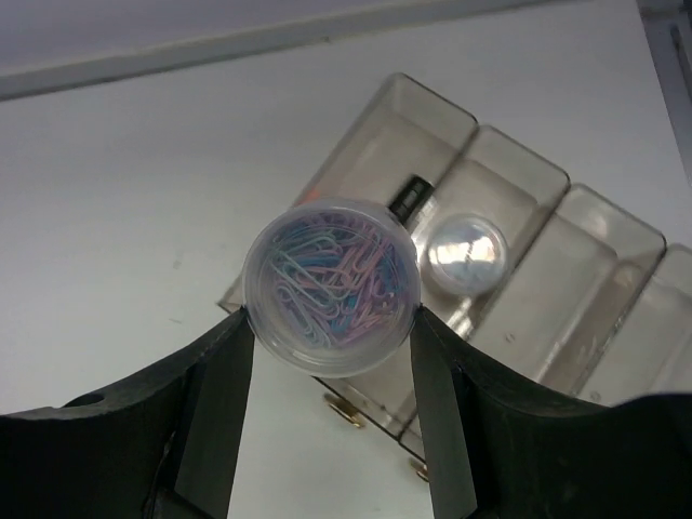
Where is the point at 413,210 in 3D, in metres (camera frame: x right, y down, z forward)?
(0.054, -0.043, 0.353)

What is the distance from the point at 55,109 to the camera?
417 mm

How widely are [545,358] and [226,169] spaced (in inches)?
12.59

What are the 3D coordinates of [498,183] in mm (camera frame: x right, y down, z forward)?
(130, -69, 368)

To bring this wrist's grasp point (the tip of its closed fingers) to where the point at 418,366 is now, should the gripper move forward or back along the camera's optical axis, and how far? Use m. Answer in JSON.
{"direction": "back", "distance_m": 0.020}

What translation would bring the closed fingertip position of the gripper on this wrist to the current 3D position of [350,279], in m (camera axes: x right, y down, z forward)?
(0.006, -0.013, 0.001)

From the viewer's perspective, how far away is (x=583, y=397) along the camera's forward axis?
1.091ft

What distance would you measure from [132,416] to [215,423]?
39 mm

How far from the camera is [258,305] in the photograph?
0.15m

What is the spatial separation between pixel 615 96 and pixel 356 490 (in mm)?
405

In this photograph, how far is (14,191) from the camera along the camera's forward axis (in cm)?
40.5

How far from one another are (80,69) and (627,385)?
58.4 centimetres

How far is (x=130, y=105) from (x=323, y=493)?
15.57 inches

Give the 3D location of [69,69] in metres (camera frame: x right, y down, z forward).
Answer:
(-0.286, -0.199, 0.434)

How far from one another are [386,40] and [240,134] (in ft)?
0.54

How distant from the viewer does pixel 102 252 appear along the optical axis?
388mm

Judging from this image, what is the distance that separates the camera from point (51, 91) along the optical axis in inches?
16.78

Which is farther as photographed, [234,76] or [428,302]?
[234,76]

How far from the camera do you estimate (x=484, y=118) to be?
1.252 ft

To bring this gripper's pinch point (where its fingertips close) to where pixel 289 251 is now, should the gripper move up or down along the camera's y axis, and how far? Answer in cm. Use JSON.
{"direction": "up", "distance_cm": 2.3}

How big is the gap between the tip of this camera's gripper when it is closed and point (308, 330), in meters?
0.01

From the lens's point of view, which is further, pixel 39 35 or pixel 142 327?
pixel 39 35

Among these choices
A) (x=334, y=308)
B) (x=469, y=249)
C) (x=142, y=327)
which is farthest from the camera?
(x=142, y=327)

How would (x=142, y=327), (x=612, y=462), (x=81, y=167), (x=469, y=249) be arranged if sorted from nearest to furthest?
(x=612, y=462) < (x=469, y=249) < (x=142, y=327) < (x=81, y=167)

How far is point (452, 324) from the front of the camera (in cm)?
35.1

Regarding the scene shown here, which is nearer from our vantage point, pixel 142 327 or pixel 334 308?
pixel 334 308

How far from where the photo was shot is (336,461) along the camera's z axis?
34.4cm
